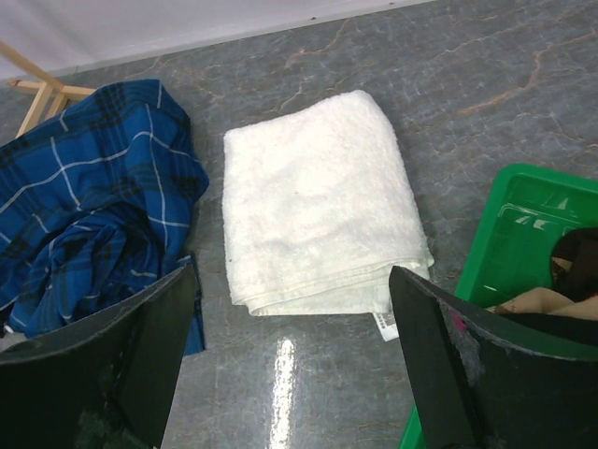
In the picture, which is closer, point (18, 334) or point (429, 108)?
point (429, 108)

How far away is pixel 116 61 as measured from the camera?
0.613 m

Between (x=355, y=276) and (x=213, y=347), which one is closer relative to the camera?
(x=355, y=276)

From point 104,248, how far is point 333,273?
0.761 ft

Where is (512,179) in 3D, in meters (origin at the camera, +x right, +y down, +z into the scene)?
(0.189, -0.041, 0.318)

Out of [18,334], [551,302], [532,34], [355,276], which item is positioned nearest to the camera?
[551,302]

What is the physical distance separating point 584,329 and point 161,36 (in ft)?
2.138

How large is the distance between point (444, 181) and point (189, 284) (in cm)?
33.0

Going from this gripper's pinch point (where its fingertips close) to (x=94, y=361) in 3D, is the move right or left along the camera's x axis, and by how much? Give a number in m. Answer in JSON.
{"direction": "left", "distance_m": 0.040}

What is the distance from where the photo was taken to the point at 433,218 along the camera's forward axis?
1.266 ft

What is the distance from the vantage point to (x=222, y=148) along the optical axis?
1.621 ft

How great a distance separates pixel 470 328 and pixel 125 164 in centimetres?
41.6

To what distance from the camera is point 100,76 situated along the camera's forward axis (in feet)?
2.014

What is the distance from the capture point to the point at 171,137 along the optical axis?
453mm

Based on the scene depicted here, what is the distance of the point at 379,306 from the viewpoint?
36.9 centimetres

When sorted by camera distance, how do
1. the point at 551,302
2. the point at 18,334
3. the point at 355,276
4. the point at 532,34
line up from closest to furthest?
the point at 551,302 → the point at 355,276 → the point at 532,34 → the point at 18,334

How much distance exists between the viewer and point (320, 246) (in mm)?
377

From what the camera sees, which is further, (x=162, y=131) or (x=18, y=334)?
(x=18, y=334)

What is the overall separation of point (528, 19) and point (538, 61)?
0.195 ft

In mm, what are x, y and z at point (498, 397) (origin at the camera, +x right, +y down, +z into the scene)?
(40, 34, 71)

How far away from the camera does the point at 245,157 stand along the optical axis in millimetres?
430

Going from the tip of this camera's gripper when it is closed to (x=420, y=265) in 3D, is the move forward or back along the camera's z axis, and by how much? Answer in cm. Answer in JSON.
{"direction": "forward", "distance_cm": 20.4}

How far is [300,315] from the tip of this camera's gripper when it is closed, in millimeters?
261

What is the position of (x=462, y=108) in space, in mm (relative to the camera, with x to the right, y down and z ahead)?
(187, -133, 412)

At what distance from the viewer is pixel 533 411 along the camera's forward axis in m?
0.062

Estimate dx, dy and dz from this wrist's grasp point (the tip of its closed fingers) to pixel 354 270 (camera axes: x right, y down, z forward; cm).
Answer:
(5.9, 2.4, 21.4)

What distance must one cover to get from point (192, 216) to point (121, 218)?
8.0 centimetres
